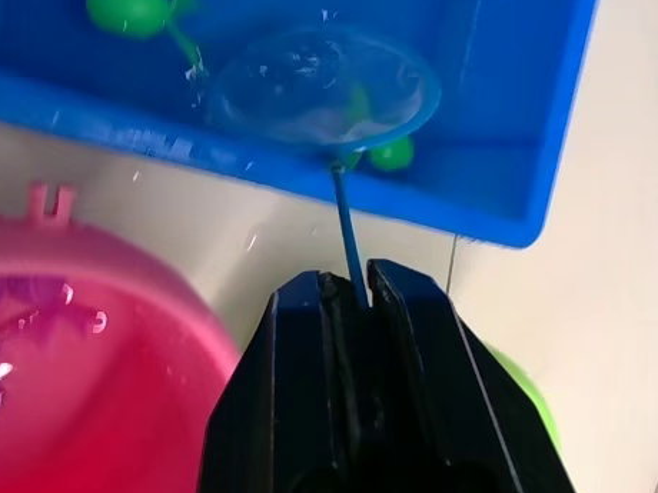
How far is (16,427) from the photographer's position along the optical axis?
18.0 centimetres

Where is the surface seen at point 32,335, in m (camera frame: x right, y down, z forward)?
(-0.095, 0.028, 0.176)

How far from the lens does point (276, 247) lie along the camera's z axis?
0.233 metres

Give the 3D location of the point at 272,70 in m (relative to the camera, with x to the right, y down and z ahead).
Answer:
(-0.018, -0.058, 0.181)

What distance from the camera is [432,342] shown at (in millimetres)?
66

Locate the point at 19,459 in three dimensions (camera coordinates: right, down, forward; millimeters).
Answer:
(-101, 70, 181)

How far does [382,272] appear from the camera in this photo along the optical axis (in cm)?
8.1

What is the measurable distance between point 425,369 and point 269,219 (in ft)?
0.558

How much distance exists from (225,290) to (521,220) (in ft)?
0.378

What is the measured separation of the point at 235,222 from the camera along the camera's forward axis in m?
0.219

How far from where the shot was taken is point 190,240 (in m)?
0.207

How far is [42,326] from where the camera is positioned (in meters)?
0.177

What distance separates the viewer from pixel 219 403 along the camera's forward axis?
0.065 metres

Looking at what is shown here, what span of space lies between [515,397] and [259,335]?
0.102ft

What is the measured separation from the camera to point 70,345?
18.2 cm
